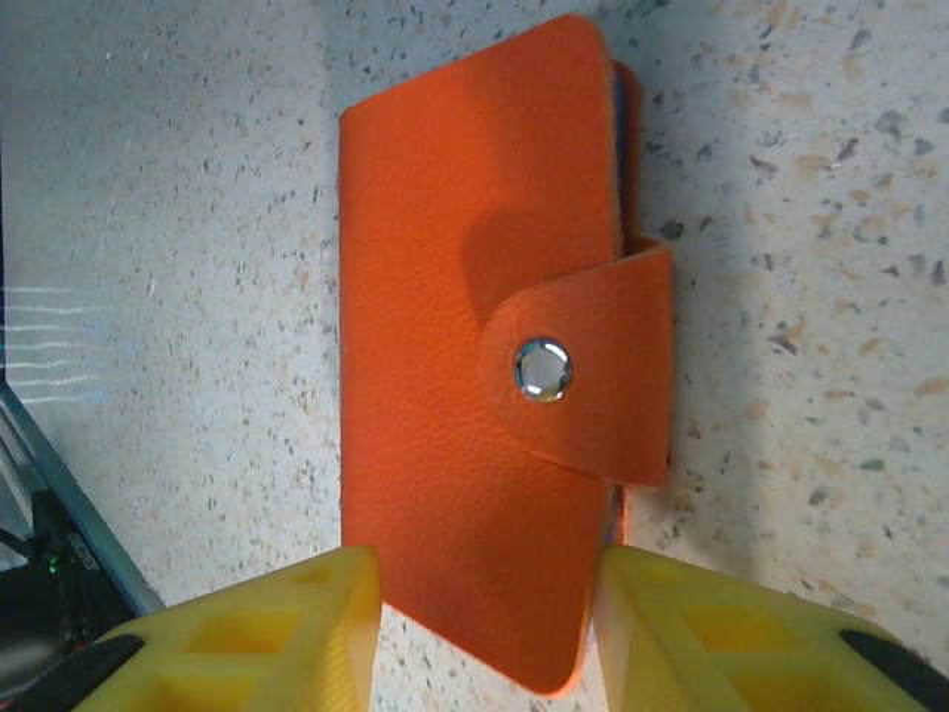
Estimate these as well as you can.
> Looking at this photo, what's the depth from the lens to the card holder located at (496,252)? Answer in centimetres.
Approximately 9.6cm.
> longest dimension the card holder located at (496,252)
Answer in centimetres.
around 10.1cm
